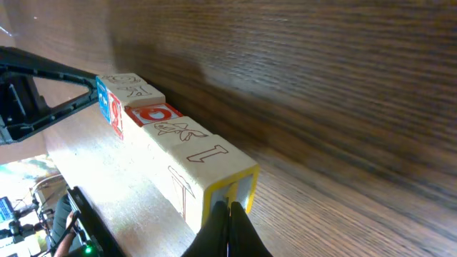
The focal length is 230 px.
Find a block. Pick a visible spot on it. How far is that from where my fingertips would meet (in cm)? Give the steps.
Where the fingertips would meet: at (225, 212), depth ≈ 9.5 cm
Block: at (203, 173), depth ≈ 9.2 cm
Forward = object depth - fingertip depth = 9.2 - 9.5 = -0.3 cm
Right of the fingertips ≈ -0.9 cm
Down from the fingertips ≈ -1.7 cm
Straight-line distance = √(forward² + right² + down²) = √((-0.3)² + (-0.9)² + (-1.7)²) = 1.9 cm
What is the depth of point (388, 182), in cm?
8.3
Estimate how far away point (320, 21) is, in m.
0.085
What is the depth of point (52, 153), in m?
0.691
